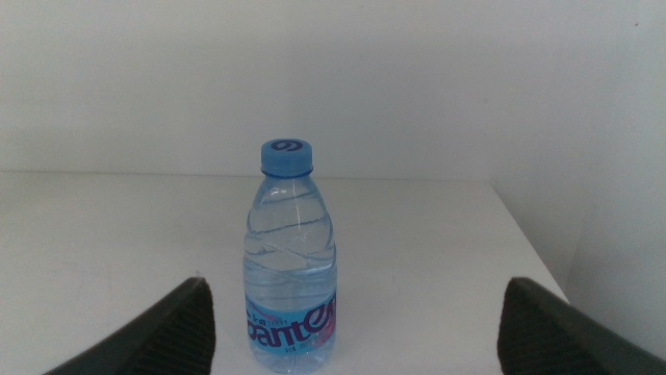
To get my fingers lined up with the bottle, which way and how far do I move sideways?
A. right 3.6 cm B. left 3.6 cm
Answer:
B. left 3.6 cm
What forward advance puts the fingertips level with the bottle?
A. 27.0 cm B. 17.4 cm
Answer:
B. 17.4 cm
